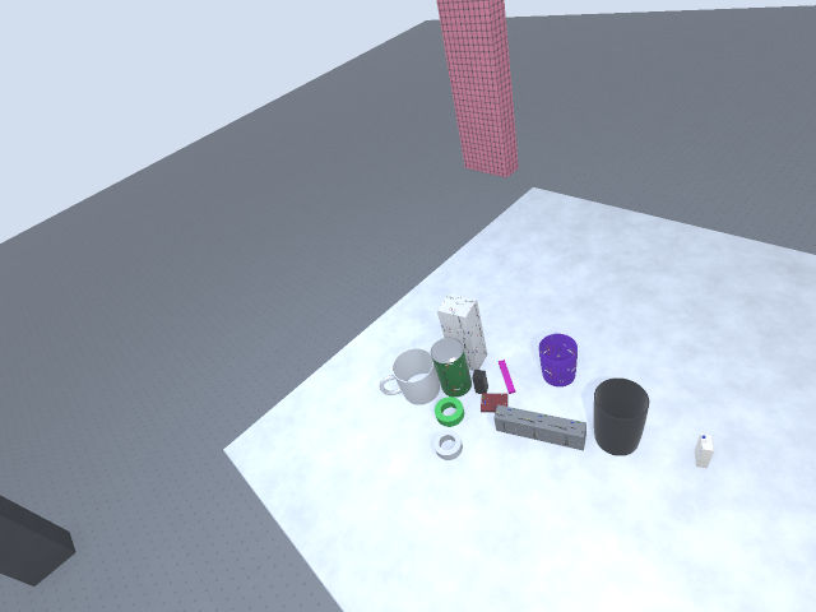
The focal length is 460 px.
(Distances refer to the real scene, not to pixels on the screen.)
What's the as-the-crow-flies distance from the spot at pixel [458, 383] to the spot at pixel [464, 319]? 13.6 centimetres.
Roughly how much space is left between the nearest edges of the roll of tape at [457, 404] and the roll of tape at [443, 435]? 1.9 centimetres.
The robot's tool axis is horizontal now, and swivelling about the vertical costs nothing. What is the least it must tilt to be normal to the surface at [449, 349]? 90 degrees.
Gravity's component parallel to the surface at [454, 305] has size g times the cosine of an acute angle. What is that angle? 90 degrees.
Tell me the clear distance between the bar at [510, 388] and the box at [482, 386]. 3.5 centimetres.
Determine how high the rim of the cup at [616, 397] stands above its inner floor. 11.8 centimetres.
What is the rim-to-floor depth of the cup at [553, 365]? 8.2 centimetres.
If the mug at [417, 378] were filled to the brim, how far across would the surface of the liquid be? 8.5 centimetres.
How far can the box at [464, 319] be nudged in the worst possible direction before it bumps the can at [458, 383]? 1.5 centimetres.
